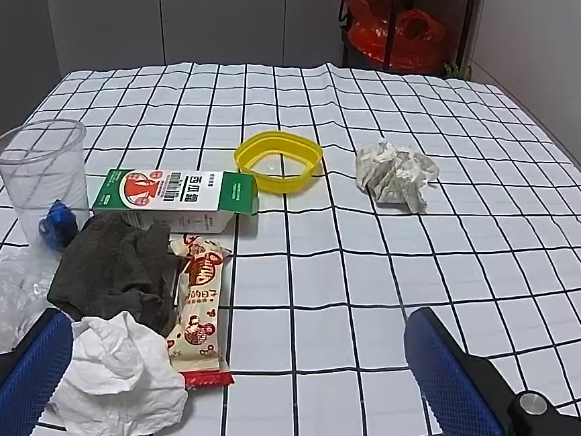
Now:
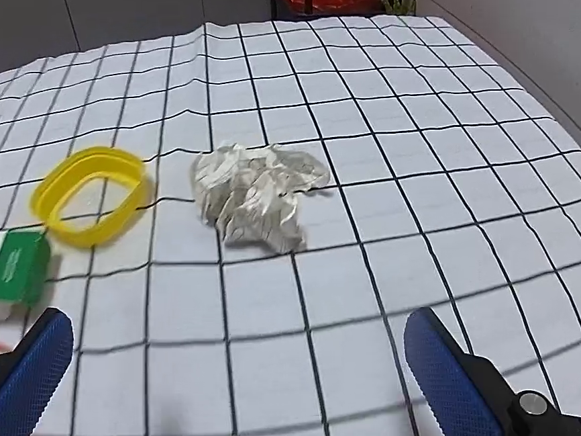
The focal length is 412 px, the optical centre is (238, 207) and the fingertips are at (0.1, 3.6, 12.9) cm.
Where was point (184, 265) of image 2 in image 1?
[354, 211]
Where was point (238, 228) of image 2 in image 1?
[390, 191]
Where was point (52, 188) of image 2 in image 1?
[245, 152]
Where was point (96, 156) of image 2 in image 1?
[276, 138]
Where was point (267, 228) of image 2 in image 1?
[409, 193]
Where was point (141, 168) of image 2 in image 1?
[319, 150]
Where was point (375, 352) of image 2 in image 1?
[473, 270]
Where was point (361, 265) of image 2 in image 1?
[459, 226]
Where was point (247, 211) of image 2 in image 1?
[402, 179]
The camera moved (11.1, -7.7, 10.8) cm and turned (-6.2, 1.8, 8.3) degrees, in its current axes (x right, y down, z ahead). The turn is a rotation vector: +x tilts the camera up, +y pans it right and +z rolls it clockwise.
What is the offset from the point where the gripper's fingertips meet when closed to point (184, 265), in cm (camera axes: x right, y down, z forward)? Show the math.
Same point in image 1: (354, 211)
Lens distortion: small
Without the rotation = (354, 211) rotated by (6.2, -1.8, -8.3) degrees = (337, 151)
Disparity in x = 337 - 184 = 153 px
Pixels from centre = 337 - 238 = 99 px
Depth = (focal length * move right - pixels from centre * move ahead) / disparity = (412 * 11.1 - 99 * 10.8) / 153 = (4573.2 - 1069.2) / 153 = 3504 / 153 = 22.9 cm
Right of the camera = (x - centre x) * depth / focal length = (184 - 238) * 22.9 / 412 = -3.0 cm
Down from the camera = (y - centre y) * depth / focal length = (265 - 207) * 22.9 / 412 = 3.2 cm
From the fingertips = (right, down, depth) - fingertips = (-3.0, 3.2, 22.9) - (0.1, 3.6, 12.9) = (-3.1, -0.4, 10.0) cm
Is that point where the fingertips would close? no
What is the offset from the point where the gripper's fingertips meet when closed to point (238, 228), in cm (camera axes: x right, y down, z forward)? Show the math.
Same point in image 1: (390, 191)
Lens distortion: too large to triangulate
Estimated depth ~ 22.0 cm
Right of the camera = (x - centre x) * depth / focal length = (238 - 238) * 22.0 / 412 = 0.0 cm
Down from the camera = (y - centre y) * depth / focal length = (228 - 207) * 22.0 / 412 = 1.1 cm
From the fingertips = (right, down, depth) - fingertips = (0.0, 1.1, 22.0) - (0.1, 3.6, 12.9) = (-0.1, -2.5, 9.1) cm
Is that point where the fingertips would close? no
